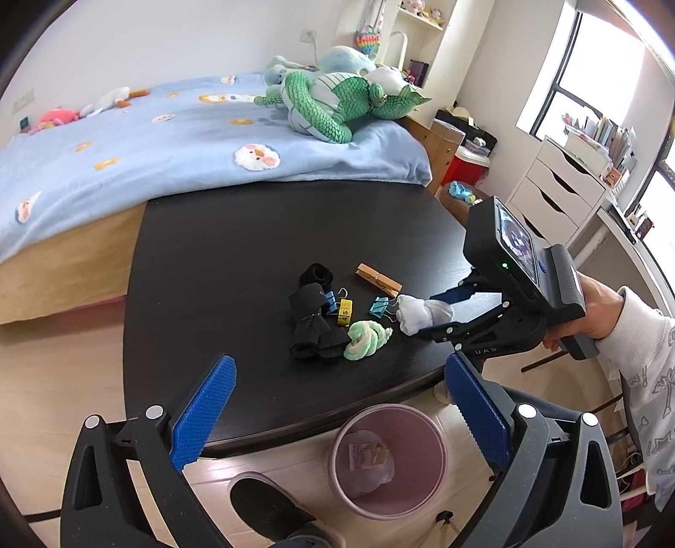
please estimate depth for pixel (324, 128)
Use cm. Roughly is fine.

46 centimeters

Based on this photo, what's the distance between pixel (514, 266) and pixel (324, 128)? Use cm. Roughly is fine.

46 centimeters

What's the depth to pixel (347, 476)? Use cm. Roughly is fine.

44 centimeters

Pixel (347, 476) from pixel (490, 212), distance? Use cm. Roughly is fine.

55 centimeters

How far does the camera sit from pixel (448, 155)? Use cm. Roughly is fine.

53 centimeters

Which is nearer to the camera, would you say: pixel (465, 121) or pixel (149, 386)?

Pixel (149, 386)

